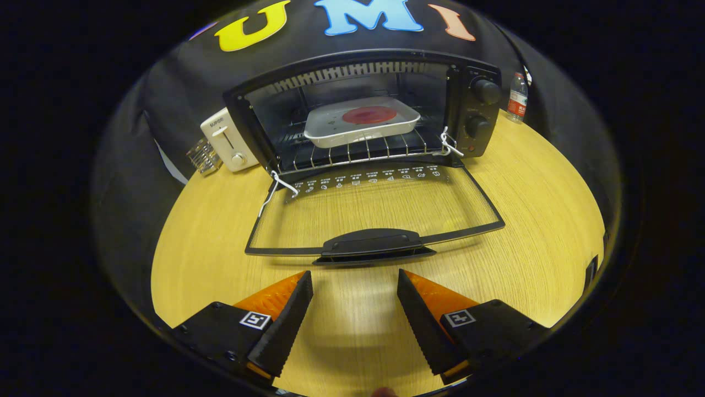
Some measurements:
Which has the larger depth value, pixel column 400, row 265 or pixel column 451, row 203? Pixel column 451, row 203.
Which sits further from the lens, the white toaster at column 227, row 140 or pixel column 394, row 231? The white toaster at column 227, row 140.
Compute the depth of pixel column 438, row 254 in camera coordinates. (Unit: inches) 6.2 inches.
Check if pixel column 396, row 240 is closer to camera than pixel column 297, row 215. Yes.
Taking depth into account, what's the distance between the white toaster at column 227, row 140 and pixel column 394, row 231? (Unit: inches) 13.2 inches.
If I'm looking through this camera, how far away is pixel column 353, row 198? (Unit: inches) 8.8 inches.
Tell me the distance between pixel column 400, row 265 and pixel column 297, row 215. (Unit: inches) 5.5 inches.
